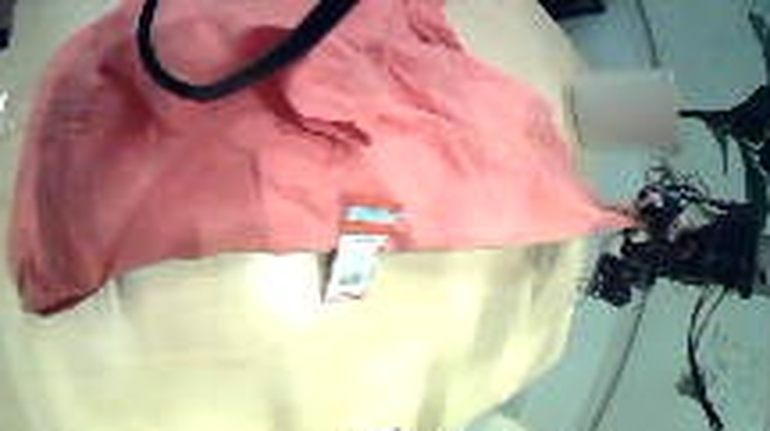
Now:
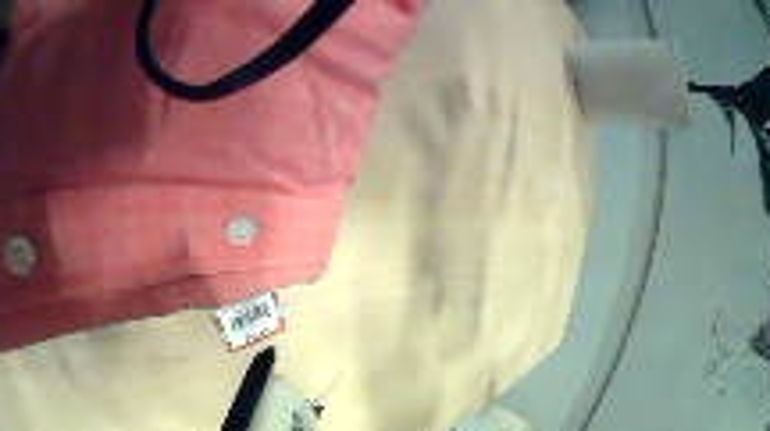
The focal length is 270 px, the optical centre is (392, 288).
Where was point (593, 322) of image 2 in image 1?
[594, 339]
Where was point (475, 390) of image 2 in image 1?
[476, 399]
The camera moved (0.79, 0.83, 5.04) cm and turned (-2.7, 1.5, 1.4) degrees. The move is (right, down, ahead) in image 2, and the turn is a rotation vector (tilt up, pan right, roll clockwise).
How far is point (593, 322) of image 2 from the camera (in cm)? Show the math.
Same point in image 1: (594, 339)
Lens distortion: too large to triangulate
Estimated depth ≈ 92.6 cm
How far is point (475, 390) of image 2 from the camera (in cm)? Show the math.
Same point in image 1: (476, 399)
Lens distortion: too large to triangulate
Estimated depth ≈ 38.7 cm
